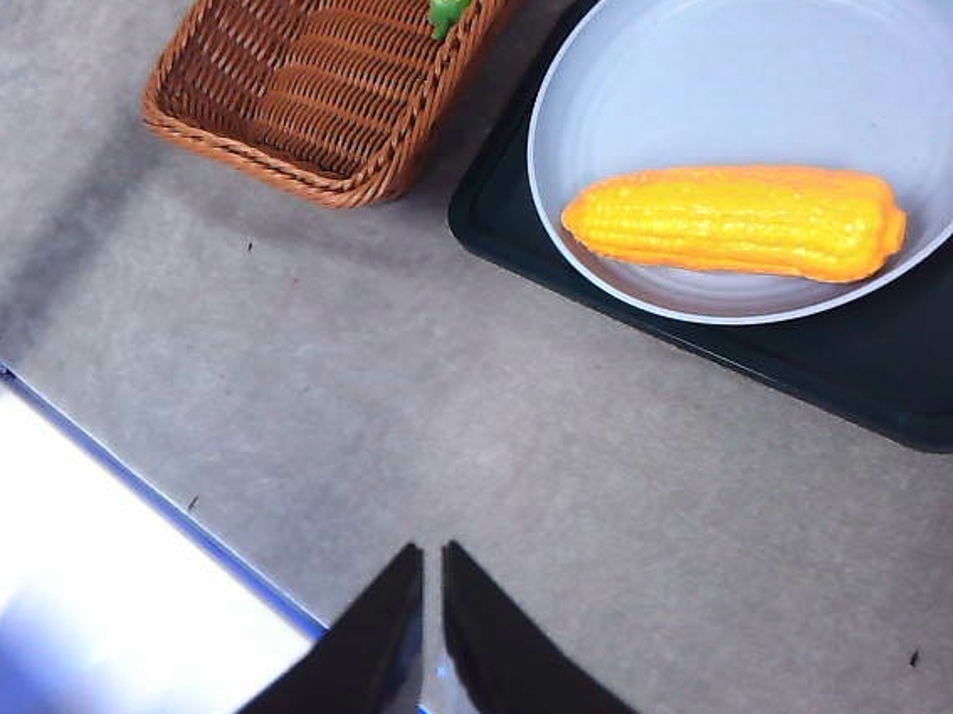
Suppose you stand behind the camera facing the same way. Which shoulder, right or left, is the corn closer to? right
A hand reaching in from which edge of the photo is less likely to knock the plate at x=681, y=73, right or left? left
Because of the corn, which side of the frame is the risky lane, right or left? right
